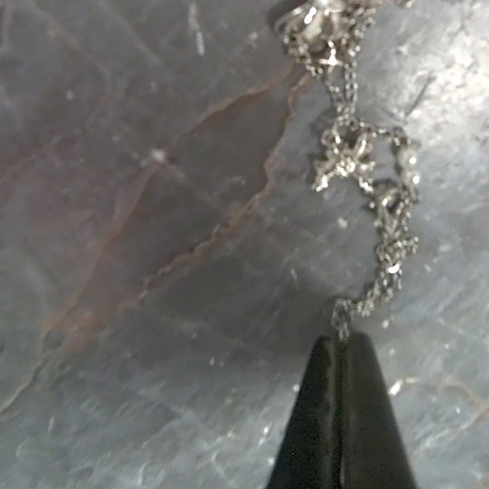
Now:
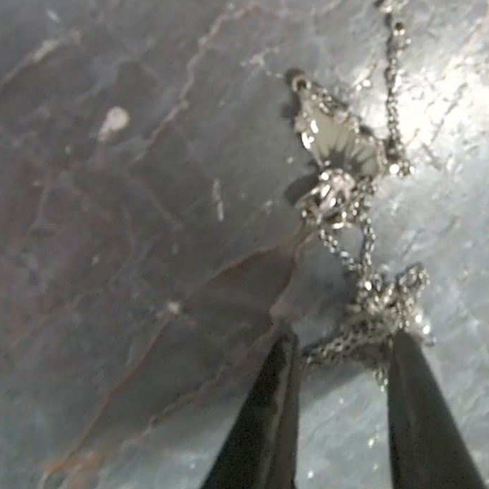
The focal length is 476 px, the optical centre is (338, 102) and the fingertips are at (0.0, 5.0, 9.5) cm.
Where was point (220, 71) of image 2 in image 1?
out of view
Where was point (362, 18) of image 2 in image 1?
out of view
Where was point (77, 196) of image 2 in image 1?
[42, 19]
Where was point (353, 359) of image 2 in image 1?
[359, 228]
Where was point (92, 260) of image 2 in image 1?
[66, 96]
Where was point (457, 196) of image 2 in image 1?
[472, 33]
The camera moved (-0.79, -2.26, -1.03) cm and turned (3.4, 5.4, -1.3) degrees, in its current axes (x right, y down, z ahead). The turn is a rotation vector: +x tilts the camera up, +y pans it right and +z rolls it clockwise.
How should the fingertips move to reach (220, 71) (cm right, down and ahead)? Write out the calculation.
Match in image 1: out of view, so can't triangulate
Estimated depth ≈ 7.6 cm
Right of the camera = (x - centre x) × depth / focal length = (220 - 338) × 7.6 / 476 = -1.9 cm
Down from the camera = (y - centre y) × depth / focal length = (71 - 102) × 7.6 / 476 = -0.5 cm
From the fingertips = (right, down, depth) - fingertips = (-1.9, -0.5, 7.6) - (0.0, 5.0, 9.5) = (-1.9, -5.5, -1.9) cm
Is that point where the fingertips would close? no
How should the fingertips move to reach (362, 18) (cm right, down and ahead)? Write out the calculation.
Match in image 1: out of view, so can't triangulate
Estimated depth ≈ 7.9 cm
Right of the camera = (x - centre x) × depth / focal length = (362 - 338) × 7.9 / 476 = 0.4 cm
Down from the camera = (y - centre y) × depth / focal length = (18 - 102) × 7.9 / 476 = -1.4 cm
From the fingertips = (right, down, depth) - fingertips = (0.4, -1.4, 7.9) - (0.0, 5.0, 9.5) = (0.4, -6.4, -1.6) cm
Is that point where the fingertips would close? no
